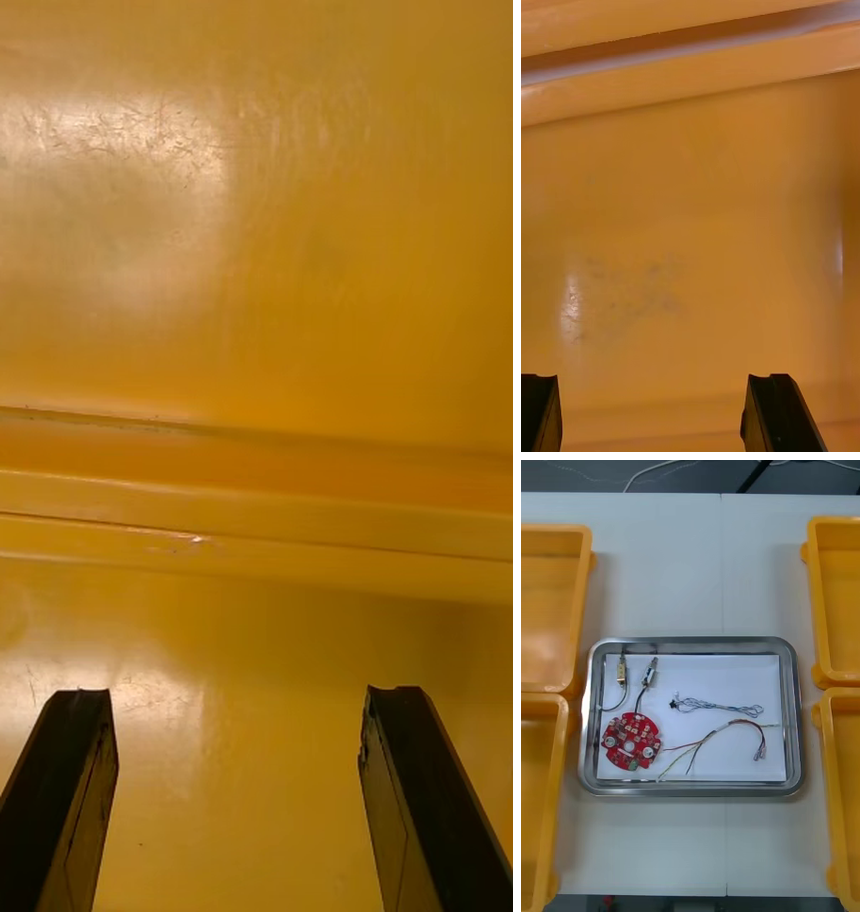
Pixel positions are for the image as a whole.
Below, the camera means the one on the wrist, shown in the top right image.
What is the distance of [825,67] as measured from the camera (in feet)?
0.54

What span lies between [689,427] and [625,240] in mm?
171

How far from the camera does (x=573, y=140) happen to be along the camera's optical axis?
8.63 inches

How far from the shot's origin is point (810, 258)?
26.3cm

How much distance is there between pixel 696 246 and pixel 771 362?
4.27 inches

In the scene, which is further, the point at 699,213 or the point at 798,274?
the point at 798,274

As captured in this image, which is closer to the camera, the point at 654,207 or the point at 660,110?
the point at 660,110

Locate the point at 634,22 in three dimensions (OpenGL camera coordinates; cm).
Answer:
(-1.9, 7.0, -13.7)

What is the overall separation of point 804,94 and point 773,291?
0.12 meters

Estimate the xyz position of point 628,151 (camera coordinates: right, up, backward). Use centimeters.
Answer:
(-3.4, 4.0, -22.4)

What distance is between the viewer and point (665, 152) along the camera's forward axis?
8.87 inches

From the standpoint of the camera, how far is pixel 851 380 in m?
0.32

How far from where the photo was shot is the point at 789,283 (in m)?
0.27

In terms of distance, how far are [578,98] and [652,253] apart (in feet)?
0.41

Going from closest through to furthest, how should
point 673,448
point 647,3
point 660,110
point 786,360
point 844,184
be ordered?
point 647,3 < point 660,110 < point 844,184 < point 786,360 < point 673,448

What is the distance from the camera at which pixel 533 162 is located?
22.4 cm

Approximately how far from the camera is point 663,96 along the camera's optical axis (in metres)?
0.16

